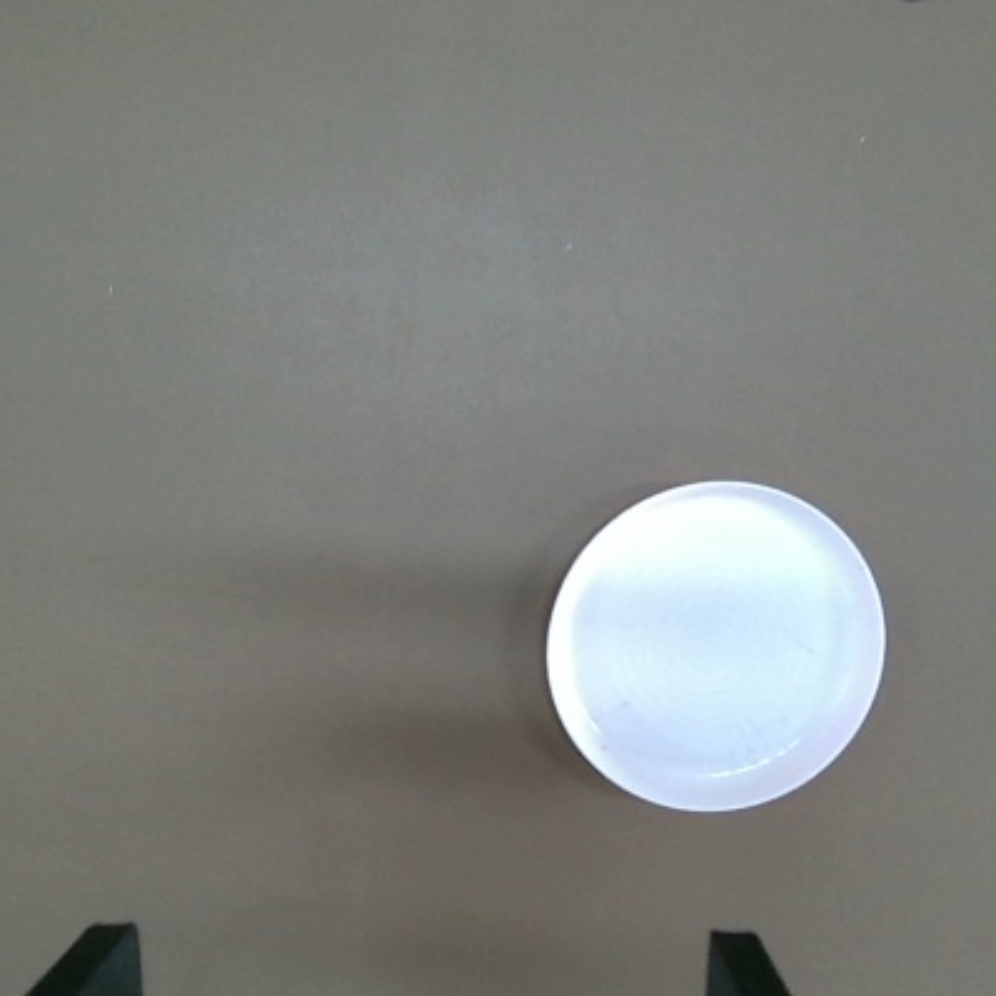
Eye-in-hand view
I'd like to know the width of the plate at x=717, y=635. No need to be exact.
0.19 m.
From this vantage point, how far off is the plate at x=717, y=635? No need to be exact.
0.54 m.
